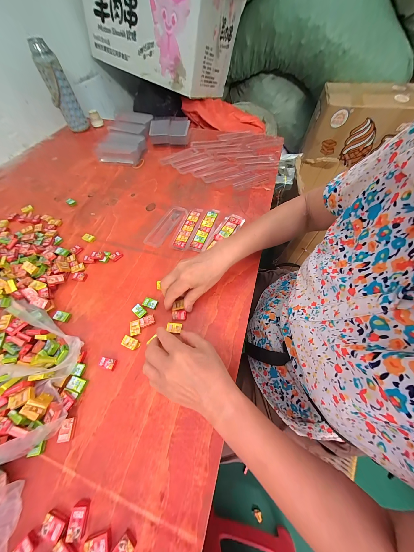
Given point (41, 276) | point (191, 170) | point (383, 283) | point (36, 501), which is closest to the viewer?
point (383, 283)

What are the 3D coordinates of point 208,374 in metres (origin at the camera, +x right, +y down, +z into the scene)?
(0.002, 0.120, 0.212)

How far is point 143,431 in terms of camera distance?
0.241 meters

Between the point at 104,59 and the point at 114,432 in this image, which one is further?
the point at 104,59

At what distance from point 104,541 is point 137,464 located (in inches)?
2.45

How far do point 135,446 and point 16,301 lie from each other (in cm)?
31.8

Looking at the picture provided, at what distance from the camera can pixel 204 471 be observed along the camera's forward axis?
22.0cm

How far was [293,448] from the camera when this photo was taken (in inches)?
7.59

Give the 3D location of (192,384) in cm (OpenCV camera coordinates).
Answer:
(-1.7, 13.0, 21.0)

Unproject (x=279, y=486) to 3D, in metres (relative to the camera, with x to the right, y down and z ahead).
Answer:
(0.073, 0.211, 0.175)

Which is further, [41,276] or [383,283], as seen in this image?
[41,276]

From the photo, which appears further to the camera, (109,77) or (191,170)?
(109,77)

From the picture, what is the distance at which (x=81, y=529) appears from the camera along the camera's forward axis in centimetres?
19.5

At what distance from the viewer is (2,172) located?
0.565 m

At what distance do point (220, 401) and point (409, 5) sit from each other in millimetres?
1487

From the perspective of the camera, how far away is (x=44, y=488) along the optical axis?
21.4 centimetres

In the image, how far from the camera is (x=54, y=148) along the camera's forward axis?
0.636 m

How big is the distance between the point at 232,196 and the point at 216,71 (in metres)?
0.699

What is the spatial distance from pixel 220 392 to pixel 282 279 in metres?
0.336

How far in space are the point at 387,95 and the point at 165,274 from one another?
47.40 inches

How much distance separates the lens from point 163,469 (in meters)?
0.221

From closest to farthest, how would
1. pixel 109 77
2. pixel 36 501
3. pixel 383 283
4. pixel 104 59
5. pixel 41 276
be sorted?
pixel 383 283, pixel 36 501, pixel 41 276, pixel 104 59, pixel 109 77

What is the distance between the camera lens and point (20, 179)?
0.536 metres
